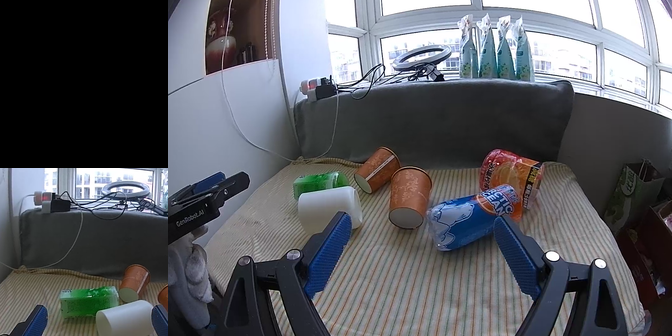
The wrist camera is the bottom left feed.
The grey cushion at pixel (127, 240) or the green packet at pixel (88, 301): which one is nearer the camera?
the green packet
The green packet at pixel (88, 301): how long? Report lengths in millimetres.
115 millimetres
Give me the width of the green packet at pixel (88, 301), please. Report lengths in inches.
2.2 inches
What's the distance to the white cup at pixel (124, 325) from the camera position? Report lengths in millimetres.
225 millimetres
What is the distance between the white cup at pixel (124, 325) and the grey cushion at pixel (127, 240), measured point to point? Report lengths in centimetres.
30.6 centimetres
